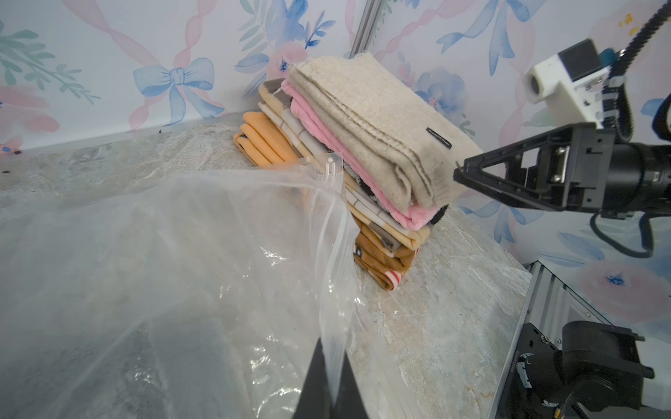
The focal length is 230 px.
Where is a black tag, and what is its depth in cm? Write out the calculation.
Location: (437, 136)
Edges: (427, 127), (451, 147)
Apparent size = √((451 - 427)² + (147 - 127)²) = 31 px
Real size ≈ 5.0 cm
Depth = focal length · real size / apparent size = 230 · 5.0 / 31 = 37.1 cm
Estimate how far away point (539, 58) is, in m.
0.47
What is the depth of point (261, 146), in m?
0.47
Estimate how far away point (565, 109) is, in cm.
23.0
